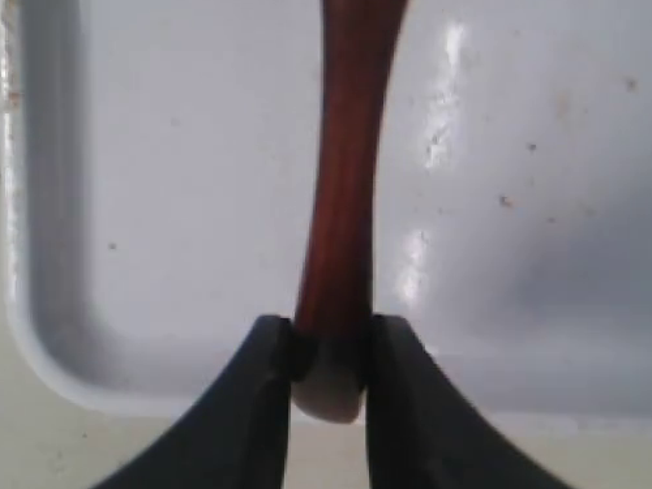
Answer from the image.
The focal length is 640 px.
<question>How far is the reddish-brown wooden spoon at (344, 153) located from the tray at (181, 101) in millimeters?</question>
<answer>85 mm.</answer>
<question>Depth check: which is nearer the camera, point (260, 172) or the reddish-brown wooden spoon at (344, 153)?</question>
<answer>The reddish-brown wooden spoon at (344, 153).</answer>
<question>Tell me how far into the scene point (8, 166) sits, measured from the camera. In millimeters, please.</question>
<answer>170 mm.</answer>
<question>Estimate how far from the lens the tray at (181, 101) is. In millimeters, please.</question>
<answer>168 mm.</answer>
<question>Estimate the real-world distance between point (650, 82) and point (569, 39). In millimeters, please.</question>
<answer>25 mm.</answer>
